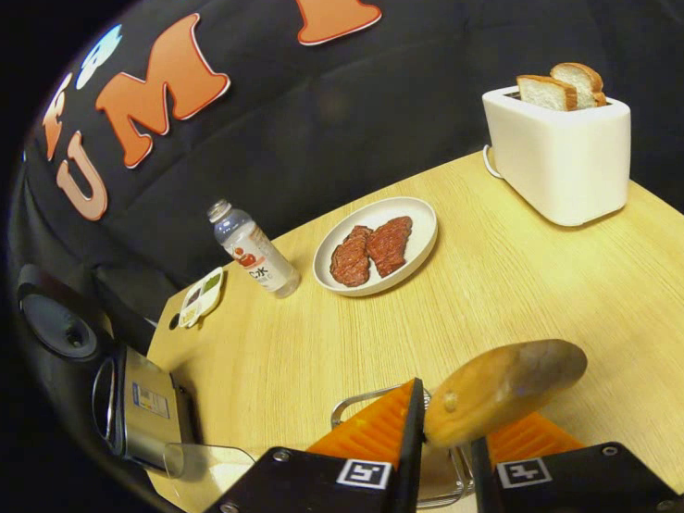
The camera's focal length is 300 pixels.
The wooden spoon near column 507, row 385 has a depth from the camera of sixty-five millimetres.
The 3D distance between the little sauce dish near column 200, row 296 and the wooden table near column 587, row 302 comes to seven hundred fifty-four millimetres.
The depth of the small bottle near column 251, row 248 is four hundred forty-one millimetres.
The z-distance from the camera to the spot at column 480, row 56 is four hundred twenty-one millimetres.
Going straight from the wooden spoon near column 507, row 385 to the small bottle near column 251, row 248 covers four hundred twenty-two millimetres.
The depth of the little sauce dish near column 200, row 296 exceeds that of the wooden table near column 587, row 302 by four hundred seventy-one millimetres.
